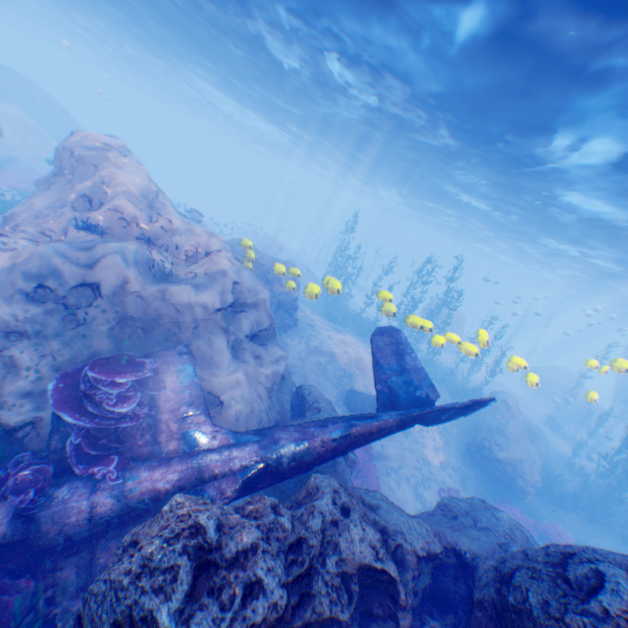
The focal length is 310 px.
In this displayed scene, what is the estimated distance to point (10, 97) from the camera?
99.1 ft

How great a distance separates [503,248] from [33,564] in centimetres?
4405

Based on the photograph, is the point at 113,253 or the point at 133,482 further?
the point at 113,253

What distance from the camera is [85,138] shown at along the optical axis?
37.0 feet

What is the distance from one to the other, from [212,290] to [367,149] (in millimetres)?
21511

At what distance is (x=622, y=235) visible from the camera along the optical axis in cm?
1784

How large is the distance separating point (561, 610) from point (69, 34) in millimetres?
55321

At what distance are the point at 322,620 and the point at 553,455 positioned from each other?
2196cm

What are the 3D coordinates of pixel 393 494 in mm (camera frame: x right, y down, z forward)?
(3160, 7114, 12406)

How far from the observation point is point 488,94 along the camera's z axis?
1133 centimetres

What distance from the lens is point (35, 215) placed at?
381 inches

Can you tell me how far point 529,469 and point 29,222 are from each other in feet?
75.2

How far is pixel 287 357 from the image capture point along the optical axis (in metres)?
12.4

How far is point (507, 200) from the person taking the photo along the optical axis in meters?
21.0

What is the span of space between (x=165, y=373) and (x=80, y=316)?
2553mm

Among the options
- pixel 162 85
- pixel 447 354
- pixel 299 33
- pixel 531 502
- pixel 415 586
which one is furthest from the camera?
pixel 162 85

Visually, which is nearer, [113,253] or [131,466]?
[131,466]

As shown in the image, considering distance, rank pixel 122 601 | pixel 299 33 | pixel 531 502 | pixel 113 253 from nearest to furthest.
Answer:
pixel 122 601, pixel 113 253, pixel 299 33, pixel 531 502

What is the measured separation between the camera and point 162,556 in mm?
3408

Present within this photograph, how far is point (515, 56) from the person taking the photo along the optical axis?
9094mm

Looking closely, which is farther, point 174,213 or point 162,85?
point 162,85

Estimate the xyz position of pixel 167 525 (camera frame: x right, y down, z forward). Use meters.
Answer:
(-1.76, 2.54, 3.77)

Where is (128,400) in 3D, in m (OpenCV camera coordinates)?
(-3.31, 1.55, 5.59)
